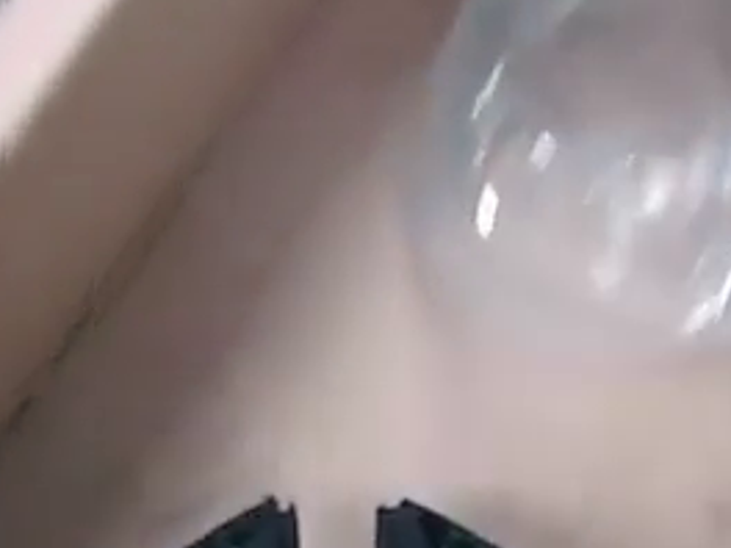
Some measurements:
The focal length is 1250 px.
1. What depth would a depth sensor at the camera report for the spot at pixel (x=131, y=6) (cm)?
9.4 centimeters
2. In this picture, how far from the camera is the spot at pixel (x=391, y=372) (cm)?
14.1 centimeters
3. please estimate depth for the spot at pixel (x=419, y=458)
Answer in cm.
13.9 centimeters
4. Estimate the real-world distance between the spot at pixel (x=311, y=12) and the spot at pixel (x=643, y=538). Answer in cm.
7.1 centimeters
